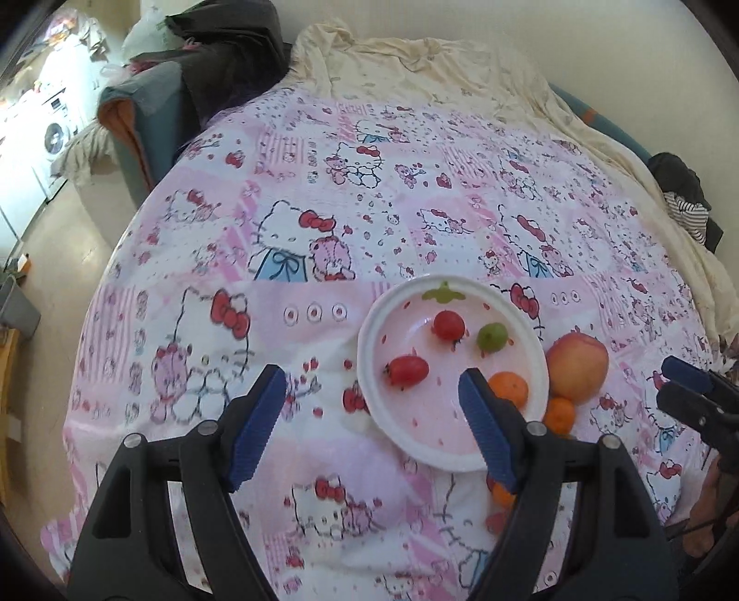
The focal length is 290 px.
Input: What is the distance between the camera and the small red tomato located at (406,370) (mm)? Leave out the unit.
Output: 235
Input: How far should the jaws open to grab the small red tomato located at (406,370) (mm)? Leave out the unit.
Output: 35
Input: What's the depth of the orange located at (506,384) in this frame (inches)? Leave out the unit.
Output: 8.9
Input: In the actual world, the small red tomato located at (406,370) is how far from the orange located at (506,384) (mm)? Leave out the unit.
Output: 93
